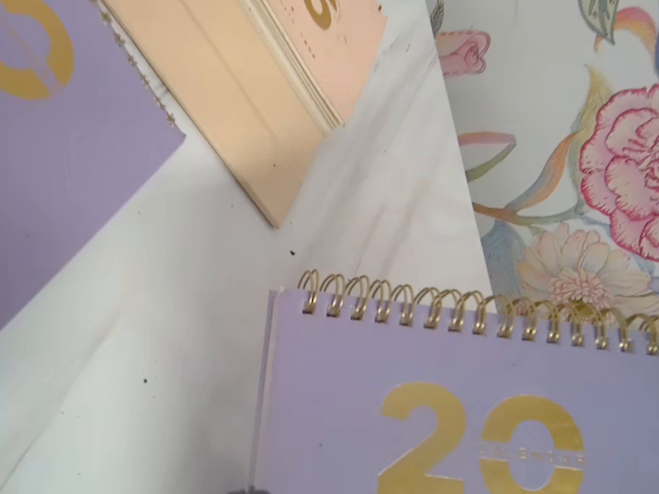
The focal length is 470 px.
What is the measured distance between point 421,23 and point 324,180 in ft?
0.85

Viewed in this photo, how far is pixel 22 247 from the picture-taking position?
0.13 meters

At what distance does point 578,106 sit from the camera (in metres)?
0.52

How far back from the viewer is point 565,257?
548 mm

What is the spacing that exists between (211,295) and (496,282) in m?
0.45

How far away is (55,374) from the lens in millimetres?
147

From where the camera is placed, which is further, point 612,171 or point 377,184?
point 612,171

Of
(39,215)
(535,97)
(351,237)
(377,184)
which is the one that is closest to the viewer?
(39,215)

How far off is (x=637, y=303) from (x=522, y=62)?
25.3 centimetres

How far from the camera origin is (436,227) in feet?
1.42

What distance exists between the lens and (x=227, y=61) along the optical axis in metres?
0.24

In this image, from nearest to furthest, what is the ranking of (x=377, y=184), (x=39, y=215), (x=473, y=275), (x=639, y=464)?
(x=39, y=215) → (x=639, y=464) → (x=377, y=184) → (x=473, y=275)

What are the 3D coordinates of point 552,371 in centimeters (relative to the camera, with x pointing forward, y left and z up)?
(16.0, -6.7, -3.6)

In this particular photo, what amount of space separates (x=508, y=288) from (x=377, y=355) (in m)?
0.47

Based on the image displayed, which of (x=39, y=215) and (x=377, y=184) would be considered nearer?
(x=39, y=215)

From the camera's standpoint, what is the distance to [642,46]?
19.00 inches

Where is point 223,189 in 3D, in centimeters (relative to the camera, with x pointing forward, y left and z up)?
(22.7, 5.3, 2.6)

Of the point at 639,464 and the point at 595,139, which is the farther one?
the point at 595,139

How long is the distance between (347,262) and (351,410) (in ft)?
0.55

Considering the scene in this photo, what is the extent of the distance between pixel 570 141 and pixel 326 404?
469mm

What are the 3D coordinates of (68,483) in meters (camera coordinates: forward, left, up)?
(0.145, 0.087, -0.074)

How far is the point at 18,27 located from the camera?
0.461 feet

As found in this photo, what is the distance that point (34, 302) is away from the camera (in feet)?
0.47
